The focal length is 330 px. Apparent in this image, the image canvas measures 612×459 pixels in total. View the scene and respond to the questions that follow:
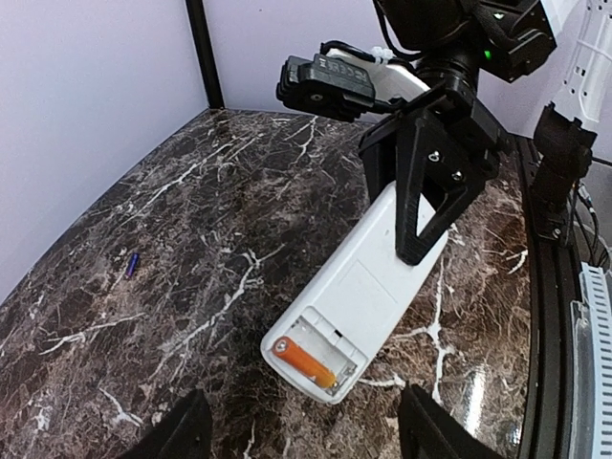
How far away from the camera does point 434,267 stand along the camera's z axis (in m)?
0.363

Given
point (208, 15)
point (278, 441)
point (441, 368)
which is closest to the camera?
point (278, 441)

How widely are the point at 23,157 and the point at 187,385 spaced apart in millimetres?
458

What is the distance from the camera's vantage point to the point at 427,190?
0.204 metres

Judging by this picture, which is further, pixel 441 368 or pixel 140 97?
pixel 140 97

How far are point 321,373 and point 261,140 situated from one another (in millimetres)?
529

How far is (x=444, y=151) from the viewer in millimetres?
176

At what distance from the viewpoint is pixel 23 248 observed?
430mm

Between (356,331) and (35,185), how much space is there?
0.571 metres

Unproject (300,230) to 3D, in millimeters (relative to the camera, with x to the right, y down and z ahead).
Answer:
(4, 0, 428)

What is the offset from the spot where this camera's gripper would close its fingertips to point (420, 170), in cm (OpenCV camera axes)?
(6.6, -8.8, 8.1)

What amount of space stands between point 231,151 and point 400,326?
437 mm

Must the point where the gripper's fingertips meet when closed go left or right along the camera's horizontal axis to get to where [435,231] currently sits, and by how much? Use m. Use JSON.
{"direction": "right", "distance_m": 0.078}

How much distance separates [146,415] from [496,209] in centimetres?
51.2

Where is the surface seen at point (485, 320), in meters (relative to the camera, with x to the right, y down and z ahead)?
(0.200, 0.096, 0.303)

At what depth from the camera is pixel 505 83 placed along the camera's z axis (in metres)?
0.518

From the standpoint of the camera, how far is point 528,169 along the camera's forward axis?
47.5 centimetres

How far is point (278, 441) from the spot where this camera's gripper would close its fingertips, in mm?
203

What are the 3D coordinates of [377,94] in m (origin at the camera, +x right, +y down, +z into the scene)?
(0.051, -0.088, 0.195)

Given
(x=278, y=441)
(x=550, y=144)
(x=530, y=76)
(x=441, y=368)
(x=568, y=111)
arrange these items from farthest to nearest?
(x=530, y=76) → (x=550, y=144) → (x=568, y=111) → (x=441, y=368) → (x=278, y=441)

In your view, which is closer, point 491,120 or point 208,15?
point 491,120

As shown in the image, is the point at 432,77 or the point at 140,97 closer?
the point at 432,77

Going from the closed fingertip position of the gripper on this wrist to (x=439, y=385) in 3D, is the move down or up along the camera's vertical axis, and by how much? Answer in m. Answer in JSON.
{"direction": "down", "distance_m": 0.091}

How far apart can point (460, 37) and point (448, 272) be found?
25.5cm

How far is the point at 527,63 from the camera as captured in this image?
195mm

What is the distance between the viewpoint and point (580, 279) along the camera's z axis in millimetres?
309

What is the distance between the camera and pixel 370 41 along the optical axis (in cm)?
57.9
